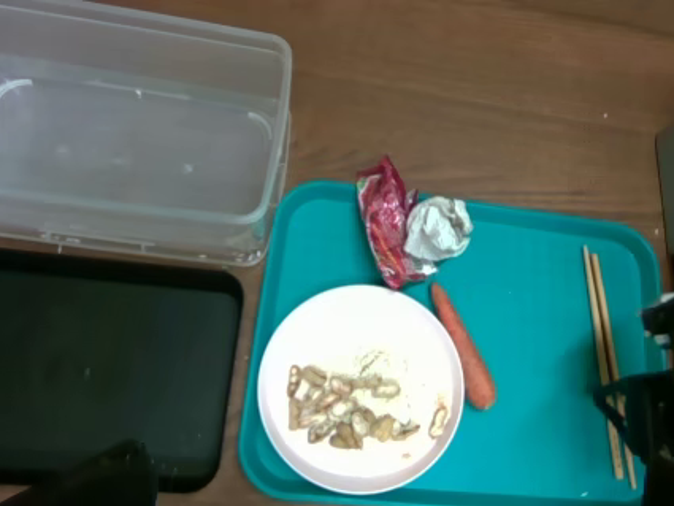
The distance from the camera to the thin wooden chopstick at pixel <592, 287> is 55.3 cm.
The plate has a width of 18.6 cm.
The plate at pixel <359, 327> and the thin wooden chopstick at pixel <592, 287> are 25.6 cm apart.
